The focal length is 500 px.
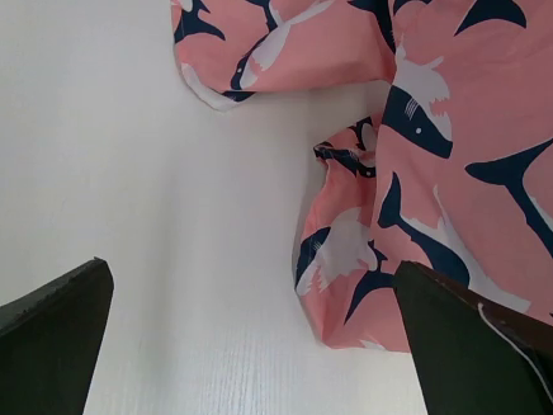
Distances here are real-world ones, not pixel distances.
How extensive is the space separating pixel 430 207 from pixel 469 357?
0.696 ft

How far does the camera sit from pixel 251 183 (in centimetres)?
41.0

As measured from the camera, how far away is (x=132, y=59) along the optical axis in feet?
1.350

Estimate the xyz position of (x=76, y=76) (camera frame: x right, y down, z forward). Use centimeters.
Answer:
(-16.2, -10.6, 39.5)

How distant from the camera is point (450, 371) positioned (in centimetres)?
11.1

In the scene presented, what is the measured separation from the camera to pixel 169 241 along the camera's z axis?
0.380m

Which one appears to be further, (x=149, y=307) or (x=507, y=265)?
(x=149, y=307)

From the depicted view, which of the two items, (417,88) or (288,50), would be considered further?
(288,50)

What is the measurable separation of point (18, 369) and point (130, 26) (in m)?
0.385

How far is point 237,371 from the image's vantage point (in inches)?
14.49

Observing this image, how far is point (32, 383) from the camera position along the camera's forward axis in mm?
95

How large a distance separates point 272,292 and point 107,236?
134 millimetres

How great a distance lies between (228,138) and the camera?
41.6 cm

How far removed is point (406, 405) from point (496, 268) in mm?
179

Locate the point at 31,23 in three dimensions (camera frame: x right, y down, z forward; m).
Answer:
(-0.200, -0.150, 0.396)

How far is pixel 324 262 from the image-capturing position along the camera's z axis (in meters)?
0.404

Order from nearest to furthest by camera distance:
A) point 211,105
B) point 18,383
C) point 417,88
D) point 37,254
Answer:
point 18,383
point 417,88
point 37,254
point 211,105

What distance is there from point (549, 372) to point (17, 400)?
0.092 metres

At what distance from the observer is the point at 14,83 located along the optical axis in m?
0.380

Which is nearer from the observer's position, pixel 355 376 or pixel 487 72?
pixel 487 72

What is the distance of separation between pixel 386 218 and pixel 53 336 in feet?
0.877

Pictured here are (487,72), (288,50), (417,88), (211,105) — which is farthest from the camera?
(211,105)

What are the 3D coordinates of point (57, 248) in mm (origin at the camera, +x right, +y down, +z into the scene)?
(-161, 30, 357)
